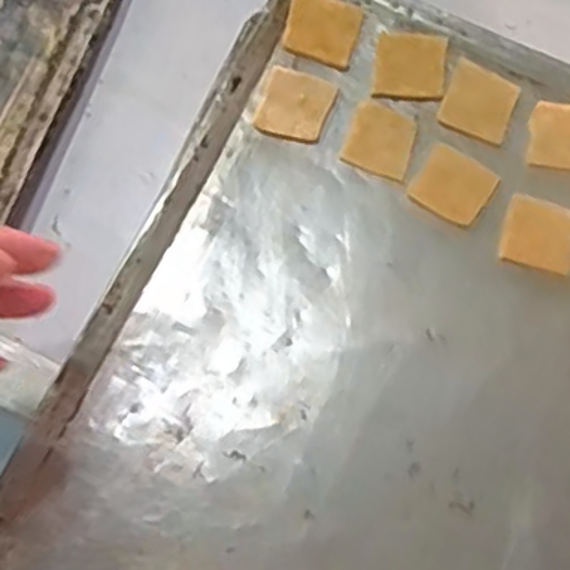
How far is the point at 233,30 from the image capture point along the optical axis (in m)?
0.44

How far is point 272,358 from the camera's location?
1.216ft

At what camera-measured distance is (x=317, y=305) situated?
0.38 m

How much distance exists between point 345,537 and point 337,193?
0.15 meters

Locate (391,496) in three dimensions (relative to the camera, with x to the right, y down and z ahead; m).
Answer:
(0.045, 0.088, 0.351)

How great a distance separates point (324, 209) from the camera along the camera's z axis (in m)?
0.39

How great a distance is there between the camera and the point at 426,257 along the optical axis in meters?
0.38

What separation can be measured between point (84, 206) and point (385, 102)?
0.15 metres

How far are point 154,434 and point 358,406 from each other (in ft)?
0.28

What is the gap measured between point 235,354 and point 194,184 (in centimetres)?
8.0

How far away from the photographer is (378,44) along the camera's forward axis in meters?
0.40

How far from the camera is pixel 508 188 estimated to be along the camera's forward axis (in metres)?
0.39

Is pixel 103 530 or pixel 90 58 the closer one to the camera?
pixel 103 530

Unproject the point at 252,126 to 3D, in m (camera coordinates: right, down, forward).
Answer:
(-0.015, -0.074, 0.395)

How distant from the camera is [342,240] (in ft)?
1.26

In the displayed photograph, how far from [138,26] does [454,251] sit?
0.20m

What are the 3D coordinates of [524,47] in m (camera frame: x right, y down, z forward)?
(0.117, -0.116, 0.401)

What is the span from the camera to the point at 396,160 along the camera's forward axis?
0.39 metres

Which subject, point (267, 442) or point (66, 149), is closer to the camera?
point (267, 442)

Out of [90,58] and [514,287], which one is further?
[90,58]

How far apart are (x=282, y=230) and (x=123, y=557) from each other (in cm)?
15.3
